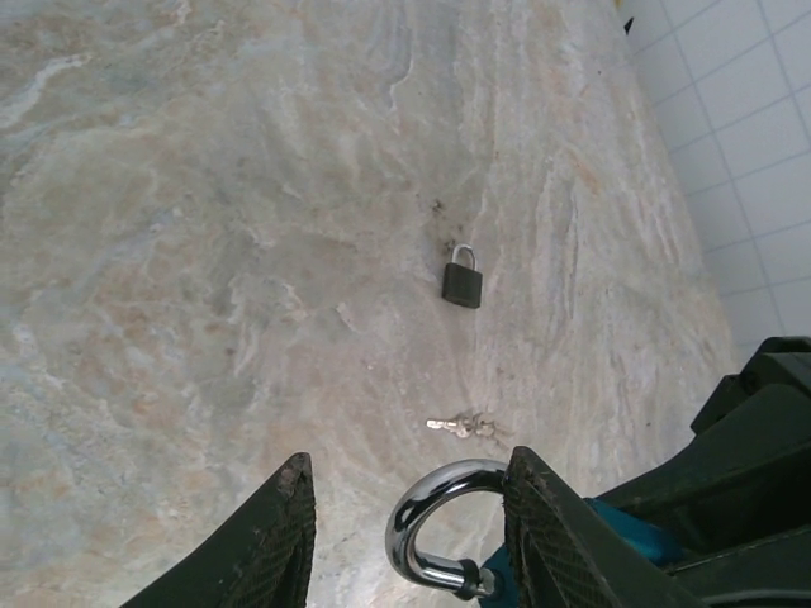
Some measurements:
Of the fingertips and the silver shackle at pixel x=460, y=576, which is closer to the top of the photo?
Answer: the fingertips
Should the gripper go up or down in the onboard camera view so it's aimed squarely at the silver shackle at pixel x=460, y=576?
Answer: down
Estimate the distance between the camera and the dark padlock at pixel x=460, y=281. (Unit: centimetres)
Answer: 38.2 cm
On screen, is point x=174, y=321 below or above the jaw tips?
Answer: above
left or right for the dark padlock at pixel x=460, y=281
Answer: right
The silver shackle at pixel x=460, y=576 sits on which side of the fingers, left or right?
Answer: right
